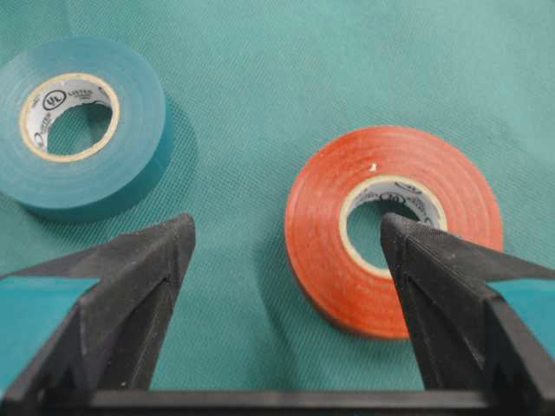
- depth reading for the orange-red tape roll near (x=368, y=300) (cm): 17.8
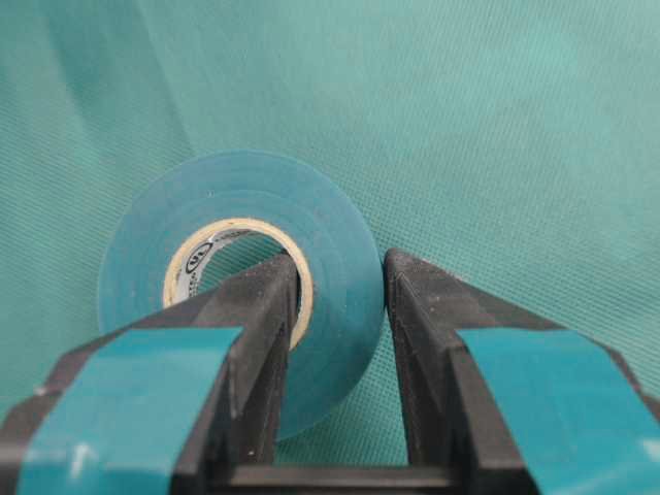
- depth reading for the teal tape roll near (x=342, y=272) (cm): 15.5
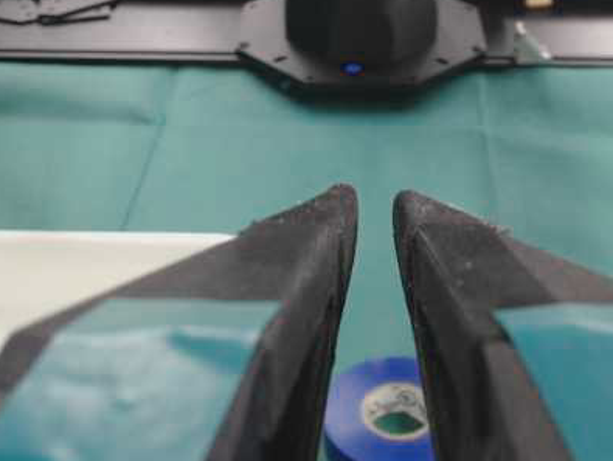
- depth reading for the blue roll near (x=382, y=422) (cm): 50.3
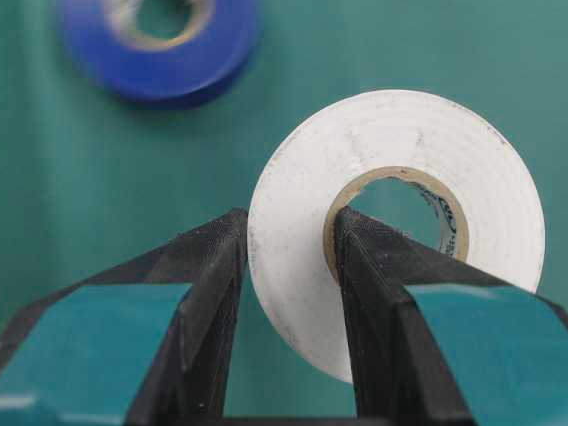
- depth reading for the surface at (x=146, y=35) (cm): 24.8
